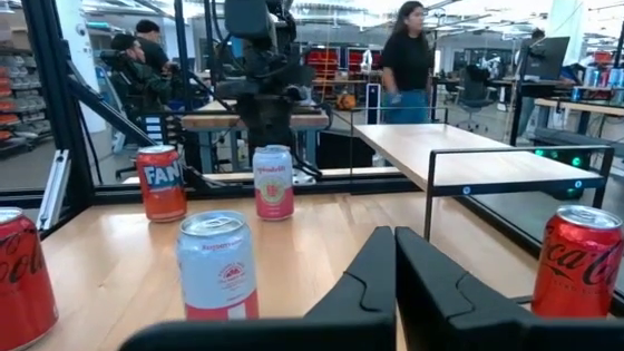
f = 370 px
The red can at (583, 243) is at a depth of 313 mm.
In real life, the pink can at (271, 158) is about 125 mm long.
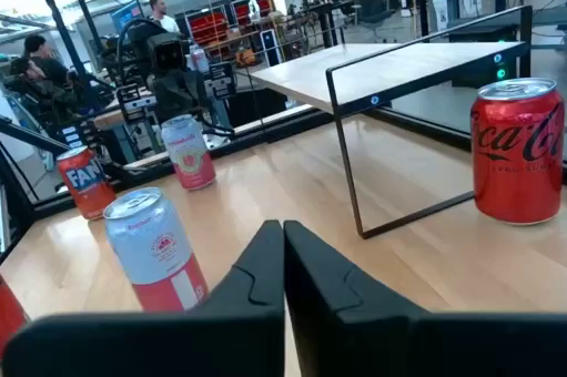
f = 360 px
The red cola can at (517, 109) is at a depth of 282 mm.
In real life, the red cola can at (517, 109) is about 127 mm long.
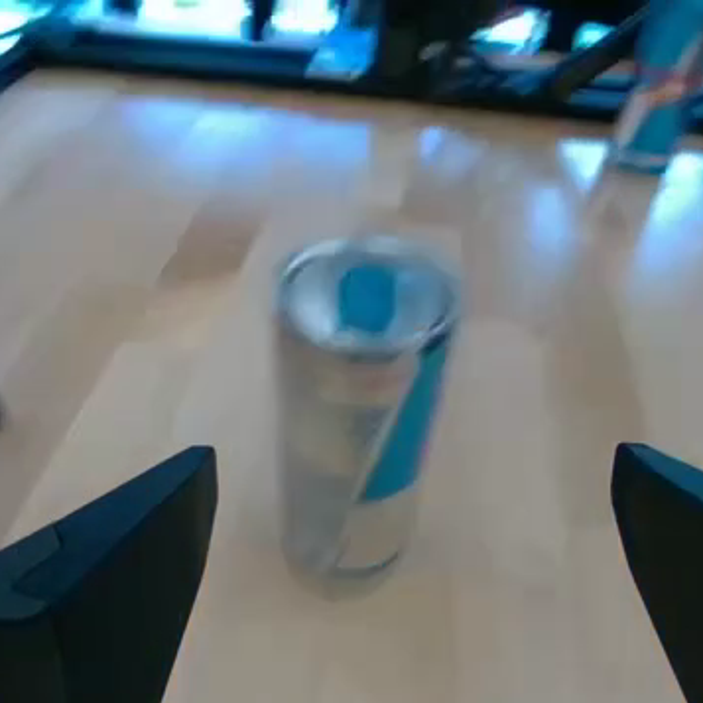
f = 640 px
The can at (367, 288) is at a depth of 182 mm.
